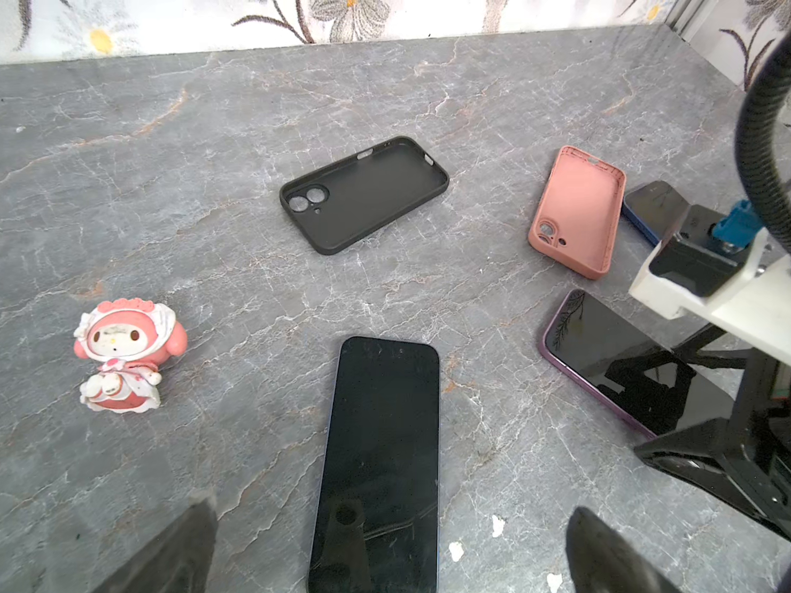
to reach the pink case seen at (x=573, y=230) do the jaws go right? Yes.
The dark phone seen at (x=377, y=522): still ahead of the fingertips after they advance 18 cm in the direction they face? No.
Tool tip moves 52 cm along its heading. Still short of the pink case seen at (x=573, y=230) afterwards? No.
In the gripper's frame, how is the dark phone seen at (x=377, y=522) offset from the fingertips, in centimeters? 0.6 left, 10.2 down, 7.2 forward
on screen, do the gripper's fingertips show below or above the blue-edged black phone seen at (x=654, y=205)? Below.
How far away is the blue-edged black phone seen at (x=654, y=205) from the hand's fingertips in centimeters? 40.5
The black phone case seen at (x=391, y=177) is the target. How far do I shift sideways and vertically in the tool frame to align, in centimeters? 0.5 right, 4.6 up
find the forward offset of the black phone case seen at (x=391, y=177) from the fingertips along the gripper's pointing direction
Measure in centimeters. 29.5
